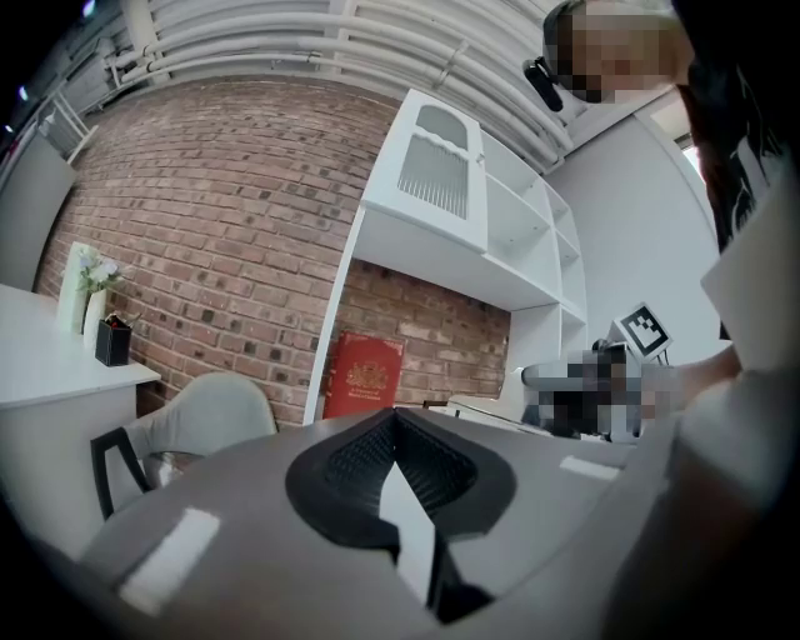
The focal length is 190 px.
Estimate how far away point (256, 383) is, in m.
0.488
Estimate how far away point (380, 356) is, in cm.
49.3
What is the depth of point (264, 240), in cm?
53.7
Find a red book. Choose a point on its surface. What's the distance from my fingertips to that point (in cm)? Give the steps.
Where the fingertips would meet: pixel (410, 404), depth ≈ 11.0 cm
Red book: pixel (364, 374), depth ≈ 47.5 cm
Forward = object depth - fingertip depth = 47.5 - 11.0 = 36.5 cm
Right of the fingertips ≈ -9.3 cm
Down from the fingertips ≈ 9.4 cm
Distance = sqrt(forward^2 + right^2 + down^2) = sqrt(36.5^2 + (-9.3)^2 + 9.4^2) = 38.8 cm
